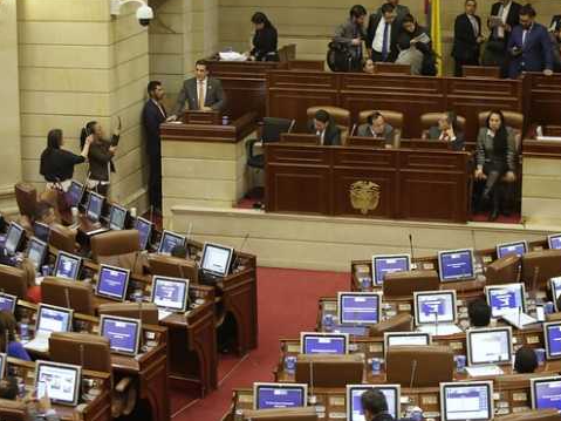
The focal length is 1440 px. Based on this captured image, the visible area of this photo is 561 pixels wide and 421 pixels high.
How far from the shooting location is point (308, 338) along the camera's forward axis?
11225 mm

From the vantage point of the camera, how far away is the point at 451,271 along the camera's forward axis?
1358cm

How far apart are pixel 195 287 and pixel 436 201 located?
158 inches

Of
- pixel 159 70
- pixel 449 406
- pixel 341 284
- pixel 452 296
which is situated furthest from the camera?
pixel 159 70

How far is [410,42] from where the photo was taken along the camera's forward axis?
1818 centimetres

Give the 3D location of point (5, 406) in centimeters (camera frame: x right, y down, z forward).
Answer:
(-188, 133, 984)

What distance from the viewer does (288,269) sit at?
1636cm

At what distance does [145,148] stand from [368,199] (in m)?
3.69

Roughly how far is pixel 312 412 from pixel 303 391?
646mm

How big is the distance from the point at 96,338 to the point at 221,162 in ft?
20.5

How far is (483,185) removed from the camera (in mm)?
16354

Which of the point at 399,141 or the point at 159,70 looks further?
the point at 159,70

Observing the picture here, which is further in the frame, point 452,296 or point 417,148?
point 417,148

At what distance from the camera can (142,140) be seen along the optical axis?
18360 millimetres

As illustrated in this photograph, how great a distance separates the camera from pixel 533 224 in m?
15.9

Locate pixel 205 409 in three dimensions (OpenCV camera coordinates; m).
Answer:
(-0.65, 1.73, 12.51)

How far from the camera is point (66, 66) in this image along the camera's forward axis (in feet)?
56.8

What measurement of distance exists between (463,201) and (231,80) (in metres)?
4.30

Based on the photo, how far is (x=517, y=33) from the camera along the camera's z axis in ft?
59.2

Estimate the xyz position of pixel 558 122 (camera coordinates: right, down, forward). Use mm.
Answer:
(3433, -1086, 17742)

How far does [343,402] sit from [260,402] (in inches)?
26.1

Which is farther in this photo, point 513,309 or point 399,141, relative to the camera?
point 399,141

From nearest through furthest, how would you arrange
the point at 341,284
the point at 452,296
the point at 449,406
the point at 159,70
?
the point at 449,406 < the point at 452,296 < the point at 341,284 < the point at 159,70
